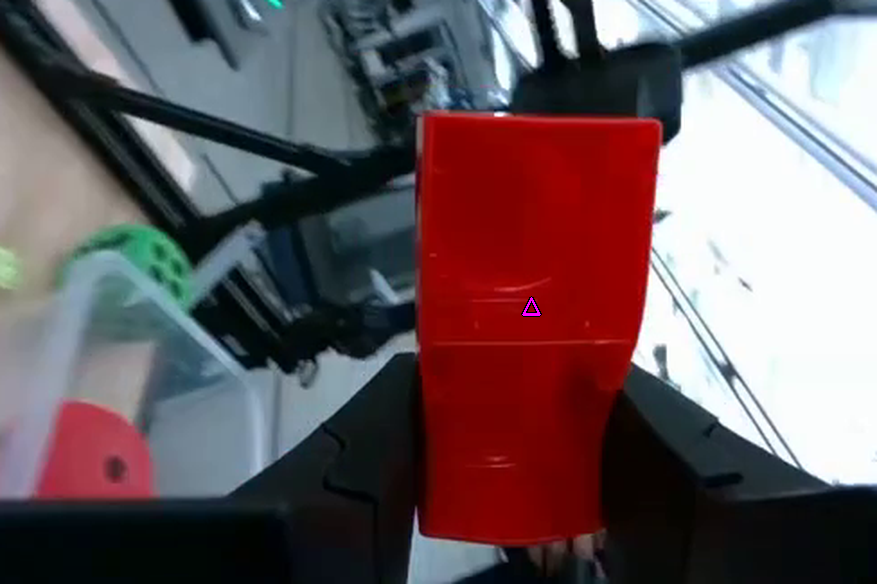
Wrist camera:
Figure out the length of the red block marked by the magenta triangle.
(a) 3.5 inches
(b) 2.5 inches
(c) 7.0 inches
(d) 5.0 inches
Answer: b
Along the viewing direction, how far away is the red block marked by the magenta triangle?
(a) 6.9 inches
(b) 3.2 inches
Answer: b
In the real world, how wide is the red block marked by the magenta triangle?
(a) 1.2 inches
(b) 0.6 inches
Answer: a
